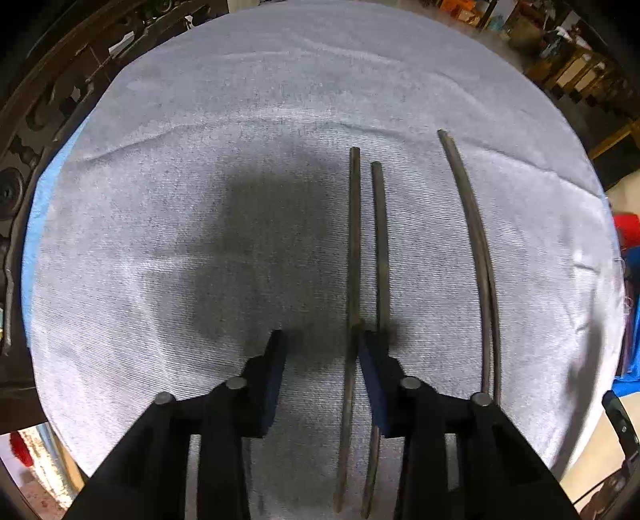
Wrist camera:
If I'm looking through this camera, how far away is point column 518, row 167 in millimetres? Leave out the unit. Answer: 177
What distance separates point column 237, row 141 from point column 427, row 196 in millimetres? Leave out the unit. Answer: 143
Find a grey cloth. Give the pixel, then the depth in millimetres. Answer: column 180, row 248, 138 mm
